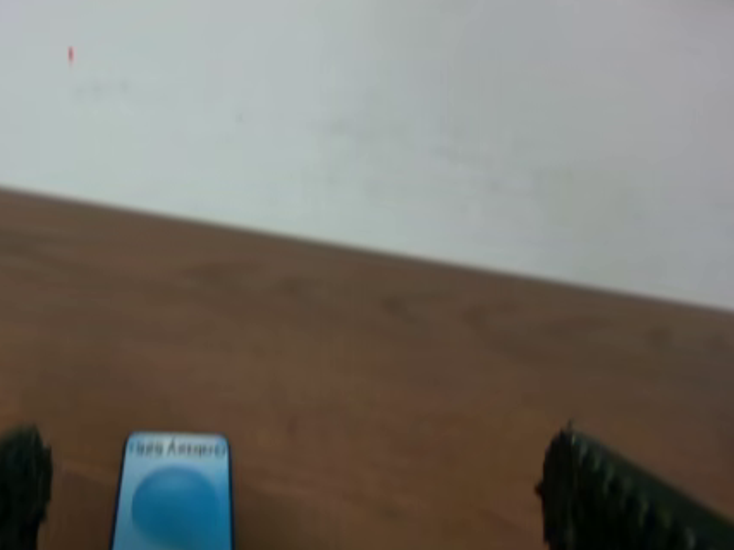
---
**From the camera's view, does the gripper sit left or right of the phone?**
Right.

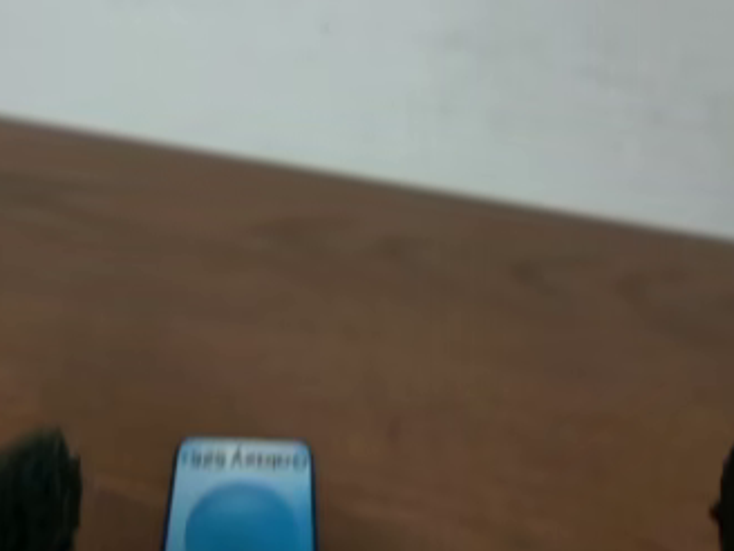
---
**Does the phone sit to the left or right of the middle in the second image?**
Left.

